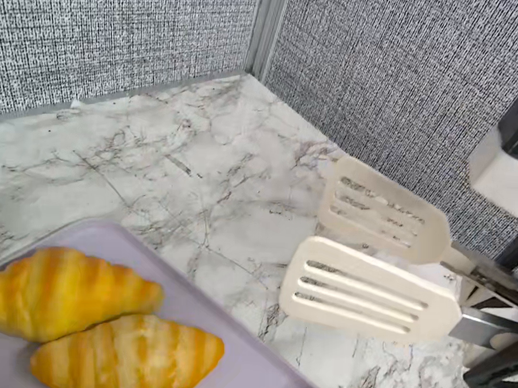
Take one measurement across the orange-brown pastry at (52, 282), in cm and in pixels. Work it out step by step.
Physical size ≈ 6.9 cm
Endpoints: (43, 248), (67, 334)
Apparent size = √((67 − 43)² + (334 − 248)²) = 89 px
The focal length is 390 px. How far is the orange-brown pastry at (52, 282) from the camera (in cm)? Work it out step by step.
Distance = focal length × physical size ÷ apparent size = 390 × 6.9 ÷ 89 = 30.2 cm
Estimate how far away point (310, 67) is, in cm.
73.8
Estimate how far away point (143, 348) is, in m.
0.29
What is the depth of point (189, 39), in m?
0.64
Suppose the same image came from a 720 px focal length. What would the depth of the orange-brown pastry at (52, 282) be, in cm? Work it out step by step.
Distance = focal length × physical size ÷ apparent size = 720 × 6.9 ÷ 89 = 55.8 cm
